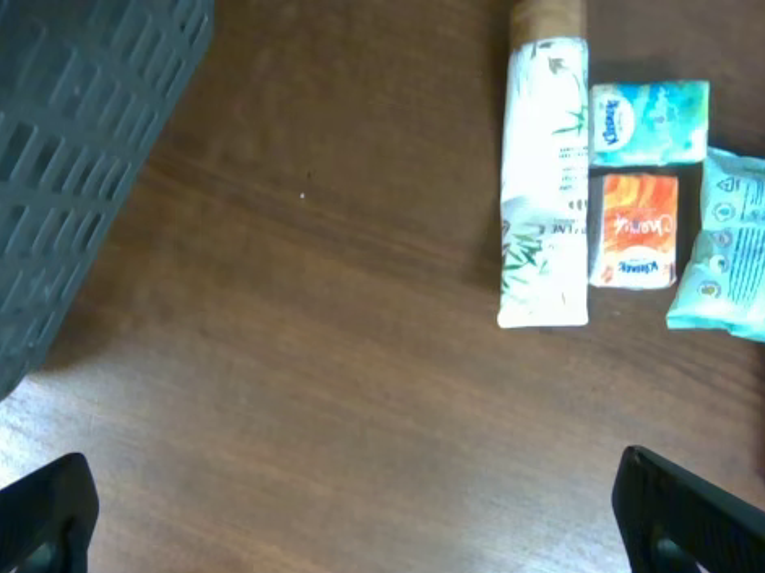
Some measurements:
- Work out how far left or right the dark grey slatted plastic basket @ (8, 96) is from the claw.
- Estimate: 133 mm to the left.
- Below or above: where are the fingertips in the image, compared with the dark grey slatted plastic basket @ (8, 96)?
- In the image, the fingertips are below the dark grey slatted plastic basket @ (8, 96).
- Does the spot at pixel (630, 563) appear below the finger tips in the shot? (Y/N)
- Y.
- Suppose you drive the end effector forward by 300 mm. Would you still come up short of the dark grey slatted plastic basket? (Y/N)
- N
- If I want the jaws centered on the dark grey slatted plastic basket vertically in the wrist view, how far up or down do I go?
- Move 52 mm up.
